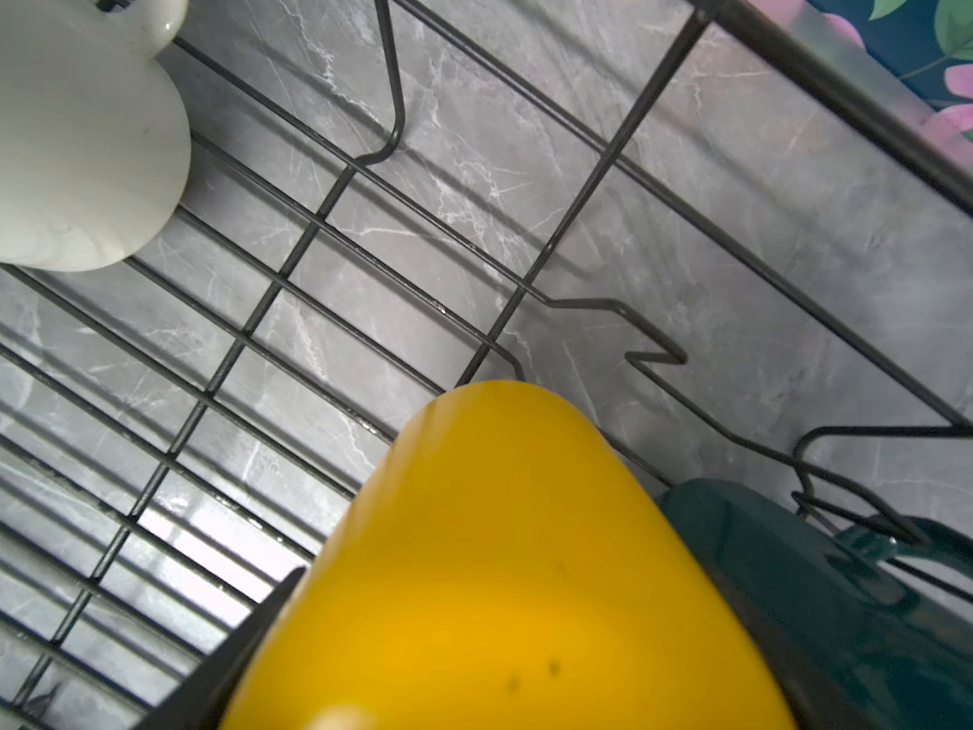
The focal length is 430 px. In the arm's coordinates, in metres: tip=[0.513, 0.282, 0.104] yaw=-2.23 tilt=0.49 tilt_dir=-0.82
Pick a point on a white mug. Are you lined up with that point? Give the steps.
White mug: at (25, 121)
Spot straight below the gripper: (477, 483)
Gap right in the picture ≈ -0.117 m
Gap up in the picture ≈ 0.103 m
Picture right, in the arm's axes = (cos(yaw), sin(yaw)) = (cos(-2.23), sin(-2.23)) = (-0.612, -0.790)
Picture up, in the arm's axes = (-sin(yaw), cos(yaw)) = (0.790, -0.612)
Move = gap right * picture right + gap up * picture up = -0.117 * (-0.612, -0.790) + 0.103 * (0.790, -0.612) = (0.153, 0.029) m
Target = tip + move = (0.513, 0.282) + (0.153, 0.029) = (0.666, 0.311) m
Length of the move = sqrt(0.153^2 + 0.029^2) = 0.156 m
Lined up (within 0.02 m)? 0.156 >= 0.02, so no
